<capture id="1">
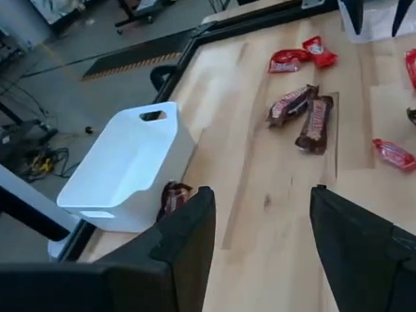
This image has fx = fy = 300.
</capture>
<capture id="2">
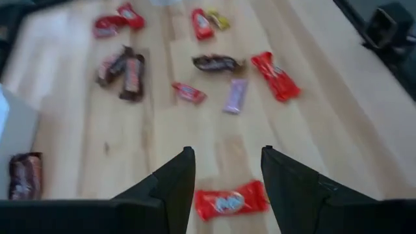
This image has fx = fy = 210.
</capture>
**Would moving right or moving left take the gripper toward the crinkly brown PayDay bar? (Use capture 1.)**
Right

